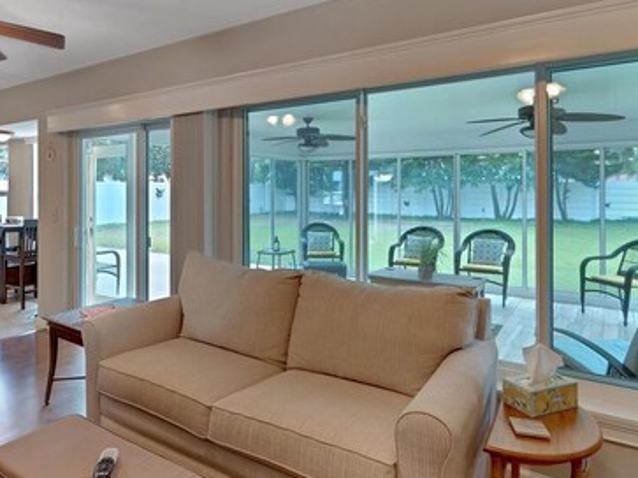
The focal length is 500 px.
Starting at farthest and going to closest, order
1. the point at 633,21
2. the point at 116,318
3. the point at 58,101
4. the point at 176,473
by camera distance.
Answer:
the point at 58,101 → the point at 116,318 → the point at 633,21 → the point at 176,473

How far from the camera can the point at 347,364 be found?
2.25 metres

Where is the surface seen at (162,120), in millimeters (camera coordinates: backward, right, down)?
(-3860, -1271, -959)

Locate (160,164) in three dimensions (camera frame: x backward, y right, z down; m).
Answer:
(-4.07, -1.35, -0.64)

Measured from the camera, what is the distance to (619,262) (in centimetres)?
249

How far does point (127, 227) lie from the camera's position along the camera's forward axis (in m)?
4.33

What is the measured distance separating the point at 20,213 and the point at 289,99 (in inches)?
219

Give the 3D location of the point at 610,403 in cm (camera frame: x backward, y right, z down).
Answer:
(-242, 129, 73)

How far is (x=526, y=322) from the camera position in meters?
2.68

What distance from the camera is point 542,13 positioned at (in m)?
2.35

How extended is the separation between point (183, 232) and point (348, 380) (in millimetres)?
1902

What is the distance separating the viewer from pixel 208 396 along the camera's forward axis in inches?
80.6

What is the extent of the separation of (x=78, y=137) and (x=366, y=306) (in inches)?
142

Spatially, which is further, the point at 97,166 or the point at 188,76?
the point at 97,166

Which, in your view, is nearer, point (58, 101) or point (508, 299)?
point (508, 299)

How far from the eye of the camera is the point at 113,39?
138 inches

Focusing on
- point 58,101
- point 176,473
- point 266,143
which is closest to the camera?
point 176,473

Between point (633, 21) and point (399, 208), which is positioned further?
point (399, 208)

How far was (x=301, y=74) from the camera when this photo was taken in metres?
2.99

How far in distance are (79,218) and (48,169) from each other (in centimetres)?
59

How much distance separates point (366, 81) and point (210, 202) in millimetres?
1413

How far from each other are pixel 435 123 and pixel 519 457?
6.03 ft

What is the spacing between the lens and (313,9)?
117 inches
